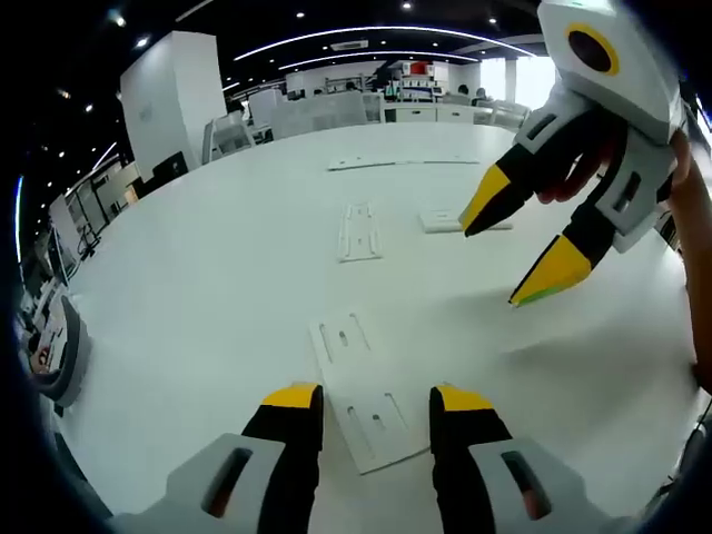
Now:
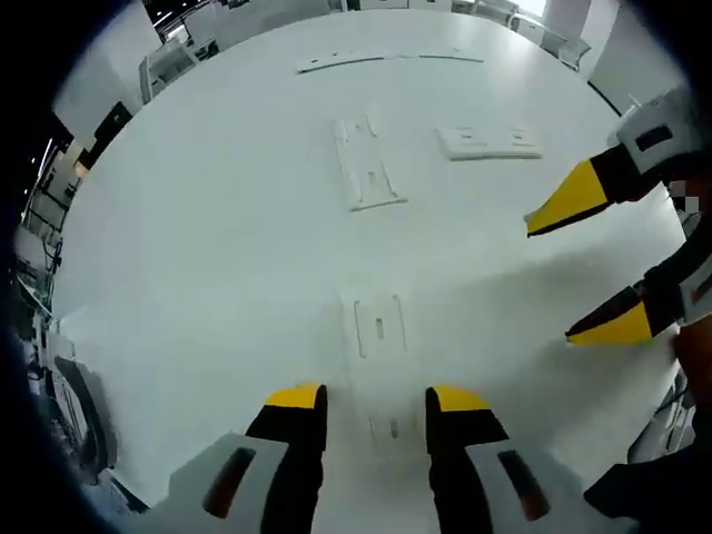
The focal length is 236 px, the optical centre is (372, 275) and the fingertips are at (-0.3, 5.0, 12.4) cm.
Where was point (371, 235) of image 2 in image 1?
[349, 277]
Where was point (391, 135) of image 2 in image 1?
[383, 216]
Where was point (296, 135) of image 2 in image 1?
[313, 212]
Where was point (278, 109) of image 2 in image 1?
[306, 193]
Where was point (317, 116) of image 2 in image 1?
[332, 201]
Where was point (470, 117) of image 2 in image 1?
[451, 203]
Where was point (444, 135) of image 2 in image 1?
[424, 215]
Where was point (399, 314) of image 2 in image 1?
[358, 327]
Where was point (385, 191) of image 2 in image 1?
[367, 251]
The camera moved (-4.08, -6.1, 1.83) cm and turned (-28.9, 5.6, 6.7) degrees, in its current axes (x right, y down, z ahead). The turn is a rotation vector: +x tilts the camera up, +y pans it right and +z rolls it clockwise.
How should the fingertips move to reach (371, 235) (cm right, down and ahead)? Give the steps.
Same point in image 1: (349, 277)
Lens distortion: small
With the camera's turn undone = (349, 277) rotated by (28.9, -5.6, -6.7) degrees = (313, 151)
Parallax in y = 151 - 235 = -84 px
Pixels from centre = 151 - 275 = -124 px
Depth = (focal length × move down - pixels from centre × move ahead) / parallax = (236 × (-6.1) - (-124) × 1.83) / (-84) = (-1439.6 - (-226.92)) / (-84) = -1212.68 / (-84) = 14.4 cm
Right of the camera = (x - centre x) × depth / focal length = (371 - 372) × 14.4 / 236 = -0.1 cm
Down from the camera = (y - centre y) × depth / focal length = (235 - 275) × 14.4 / 236 = -2.4 cm
Offset = (right, down, depth) - fingertips = (-0.1, -2.4, 14.4) - (-0.3, 5.0, 12.4) = (0.2, -7.4, 2.0) cm
Between the fingers? no
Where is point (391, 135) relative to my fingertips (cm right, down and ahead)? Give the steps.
Same point in image 1: (383, 216)
Lens distortion: too large to triangulate
Depth ≈ 17.2 cm
Right of the camera ≈ 1.6 cm
Down from the camera ≈ -11.7 cm
Offset = (right, down, depth) - fingertips = (1.6, -11.7, 17.2) - (-0.3, 5.0, 12.4) = (1.9, -16.7, 4.8) cm
Between the fingers? no
